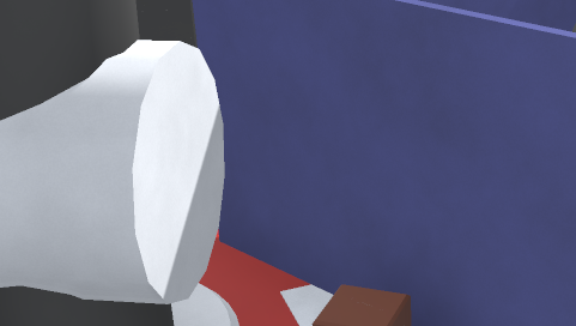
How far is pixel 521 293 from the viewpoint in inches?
18.48

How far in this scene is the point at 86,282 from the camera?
41.6 centimetres

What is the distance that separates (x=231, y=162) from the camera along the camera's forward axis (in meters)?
0.602

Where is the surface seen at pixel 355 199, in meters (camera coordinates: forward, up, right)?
(0.533, -0.018, 0.033)

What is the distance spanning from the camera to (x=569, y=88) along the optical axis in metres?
0.413

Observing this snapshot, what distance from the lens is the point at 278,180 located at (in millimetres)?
576

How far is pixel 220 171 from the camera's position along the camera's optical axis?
485 mm

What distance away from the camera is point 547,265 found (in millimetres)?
453

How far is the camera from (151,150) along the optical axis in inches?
15.91

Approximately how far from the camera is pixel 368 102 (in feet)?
1.649
